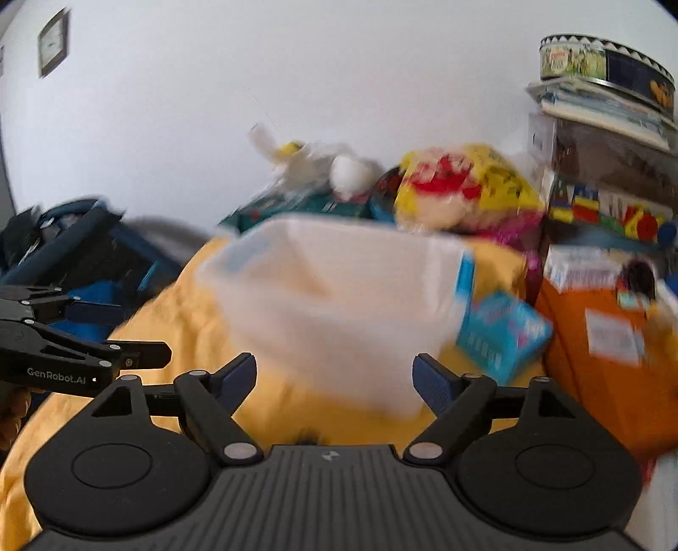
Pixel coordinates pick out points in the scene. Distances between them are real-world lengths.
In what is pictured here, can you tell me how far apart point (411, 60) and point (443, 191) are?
13.77 inches

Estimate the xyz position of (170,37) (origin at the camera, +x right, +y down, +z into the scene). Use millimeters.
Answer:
(-475, -704, 600)

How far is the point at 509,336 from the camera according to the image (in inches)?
12.64

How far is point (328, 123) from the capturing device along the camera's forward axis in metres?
0.673

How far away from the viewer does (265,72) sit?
2.067ft

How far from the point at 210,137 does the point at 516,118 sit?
0.779 m

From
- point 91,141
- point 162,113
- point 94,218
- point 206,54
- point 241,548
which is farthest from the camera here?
point 91,141

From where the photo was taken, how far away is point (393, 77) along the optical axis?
57.2 cm

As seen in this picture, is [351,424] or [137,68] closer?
[351,424]

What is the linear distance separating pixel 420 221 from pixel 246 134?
1.765 ft

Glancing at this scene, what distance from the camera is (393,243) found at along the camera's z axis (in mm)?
384

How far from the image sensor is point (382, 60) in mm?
556

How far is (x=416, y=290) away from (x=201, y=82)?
2.554 feet

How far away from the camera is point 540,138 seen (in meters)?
0.422

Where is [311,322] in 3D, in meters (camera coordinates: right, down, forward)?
(-0.022, 0.033, 0.274)

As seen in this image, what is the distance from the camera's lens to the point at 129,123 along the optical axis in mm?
789

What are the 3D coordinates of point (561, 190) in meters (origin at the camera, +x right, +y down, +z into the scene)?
(0.355, -0.148, 0.390)

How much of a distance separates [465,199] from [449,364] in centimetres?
24.2

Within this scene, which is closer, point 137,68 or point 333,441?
point 333,441

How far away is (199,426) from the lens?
0.209 ft

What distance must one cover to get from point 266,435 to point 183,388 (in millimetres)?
250

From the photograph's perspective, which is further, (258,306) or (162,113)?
(162,113)

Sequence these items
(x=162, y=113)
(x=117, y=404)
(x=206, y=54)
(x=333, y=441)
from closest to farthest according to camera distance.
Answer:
(x=117, y=404) → (x=333, y=441) → (x=206, y=54) → (x=162, y=113)
